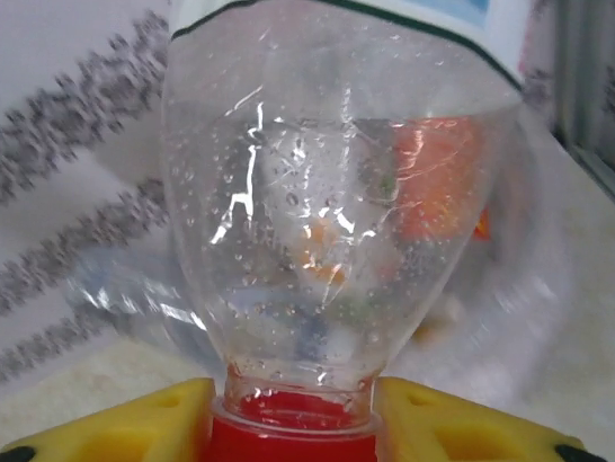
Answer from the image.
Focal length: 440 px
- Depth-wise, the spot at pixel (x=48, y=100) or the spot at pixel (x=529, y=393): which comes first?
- The spot at pixel (x=48, y=100).
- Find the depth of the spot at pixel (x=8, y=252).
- About 50.2 centimeters.
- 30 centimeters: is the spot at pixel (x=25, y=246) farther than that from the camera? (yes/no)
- Yes.
